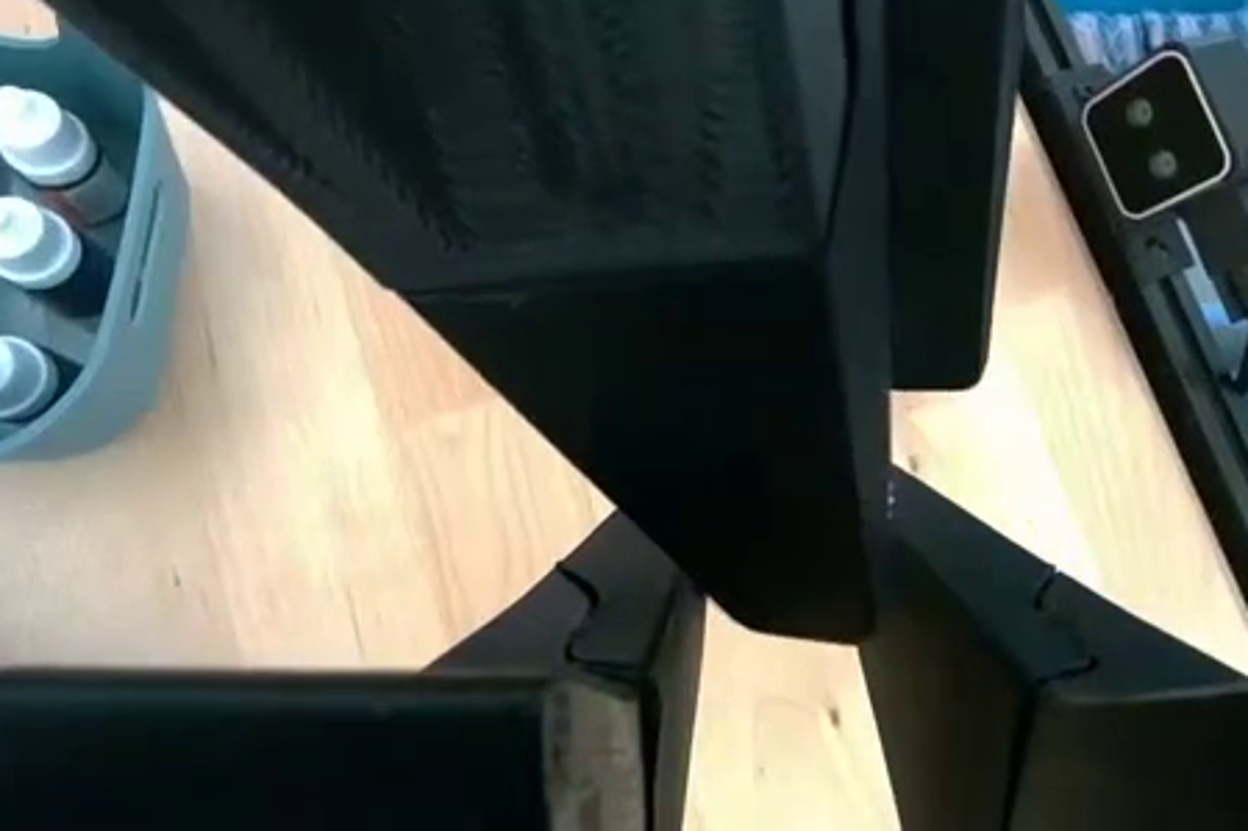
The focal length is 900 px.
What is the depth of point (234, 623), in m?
0.228
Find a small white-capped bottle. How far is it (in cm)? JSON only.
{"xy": [48, 148], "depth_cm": 20.9}
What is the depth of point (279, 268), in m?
0.254
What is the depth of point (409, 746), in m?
0.035
